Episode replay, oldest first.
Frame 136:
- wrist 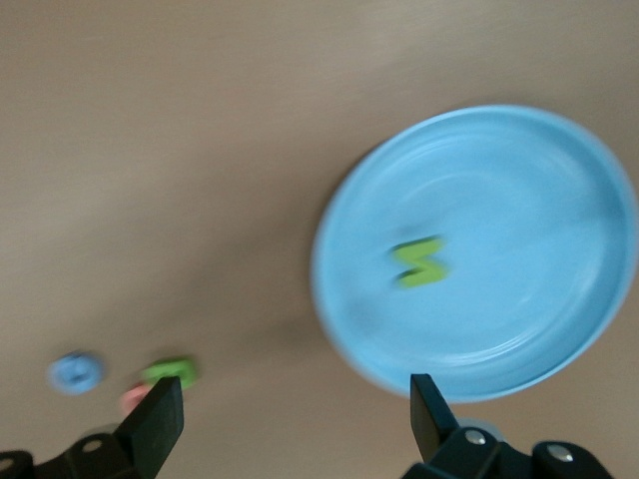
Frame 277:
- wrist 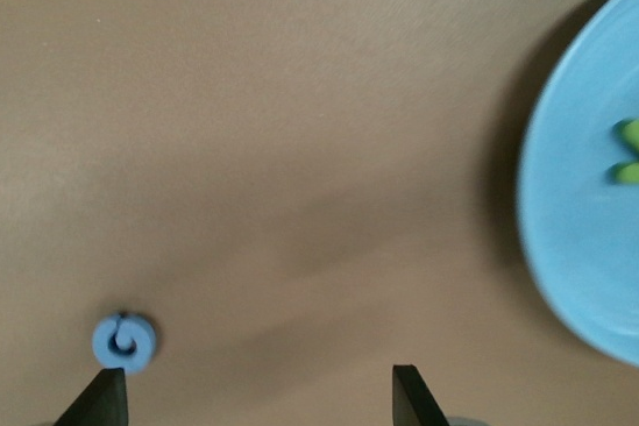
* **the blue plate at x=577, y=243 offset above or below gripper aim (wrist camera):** 37 millimeters up
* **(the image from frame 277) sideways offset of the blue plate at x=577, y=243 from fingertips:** 151 millimeters to the right
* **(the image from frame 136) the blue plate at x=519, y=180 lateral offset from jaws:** 138 millimeters to the right
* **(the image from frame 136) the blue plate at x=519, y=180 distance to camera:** 244 millimeters
